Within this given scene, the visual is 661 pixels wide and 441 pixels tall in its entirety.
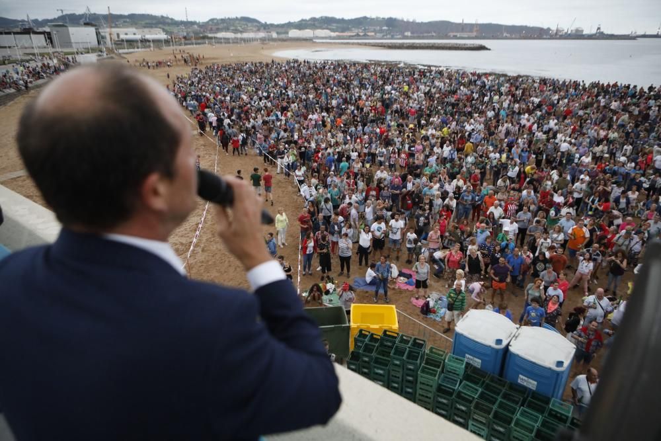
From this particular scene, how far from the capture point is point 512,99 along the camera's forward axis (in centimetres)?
3155

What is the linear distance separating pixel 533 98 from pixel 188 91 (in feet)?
95.3

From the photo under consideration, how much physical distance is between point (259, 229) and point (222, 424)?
0.52 meters

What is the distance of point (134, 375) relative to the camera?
2.57 ft

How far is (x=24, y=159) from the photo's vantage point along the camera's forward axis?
2.90ft

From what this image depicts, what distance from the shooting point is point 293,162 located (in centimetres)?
1939

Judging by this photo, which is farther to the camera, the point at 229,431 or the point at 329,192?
the point at 329,192

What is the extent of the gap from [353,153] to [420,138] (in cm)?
578

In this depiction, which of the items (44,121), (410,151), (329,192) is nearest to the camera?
(44,121)

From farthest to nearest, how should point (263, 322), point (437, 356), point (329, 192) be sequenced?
point (329, 192) > point (437, 356) > point (263, 322)

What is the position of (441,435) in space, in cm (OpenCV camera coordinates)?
(54, 105, 193)

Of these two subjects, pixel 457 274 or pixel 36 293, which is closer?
pixel 36 293

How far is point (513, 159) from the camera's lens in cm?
1781

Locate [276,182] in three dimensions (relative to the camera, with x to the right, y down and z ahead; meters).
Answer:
(-2.58, -1.83, 18.97)

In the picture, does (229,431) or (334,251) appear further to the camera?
(334,251)

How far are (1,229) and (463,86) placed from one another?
4004 cm

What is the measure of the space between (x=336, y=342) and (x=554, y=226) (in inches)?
311

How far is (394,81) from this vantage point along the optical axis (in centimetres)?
4253

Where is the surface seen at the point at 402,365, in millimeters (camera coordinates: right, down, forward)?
(1251, 2525, 6914)

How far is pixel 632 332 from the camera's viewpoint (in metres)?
0.76

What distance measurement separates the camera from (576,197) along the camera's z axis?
1402 centimetres

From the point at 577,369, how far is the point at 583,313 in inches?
47.0

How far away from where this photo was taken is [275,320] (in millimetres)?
1055
